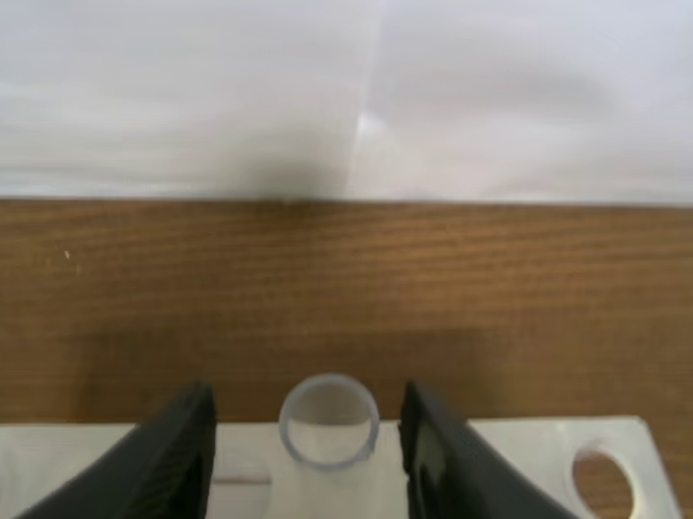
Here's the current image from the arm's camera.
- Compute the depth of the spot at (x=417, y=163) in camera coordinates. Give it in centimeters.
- roughly 25.5 cm
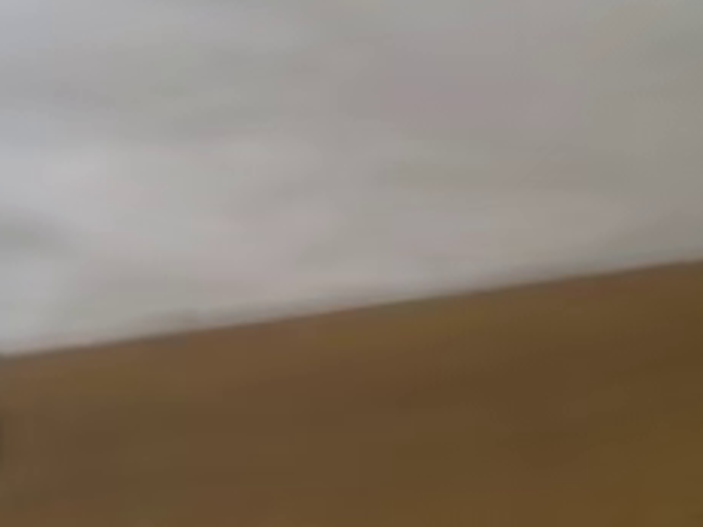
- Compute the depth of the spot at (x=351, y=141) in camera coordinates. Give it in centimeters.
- roughly 61.2 cm
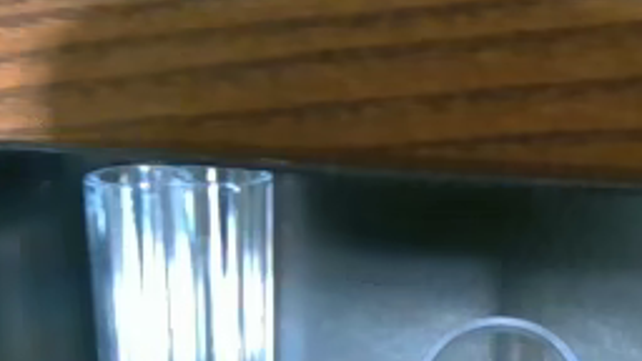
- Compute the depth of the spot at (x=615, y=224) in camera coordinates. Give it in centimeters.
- roughly 14.3 cm
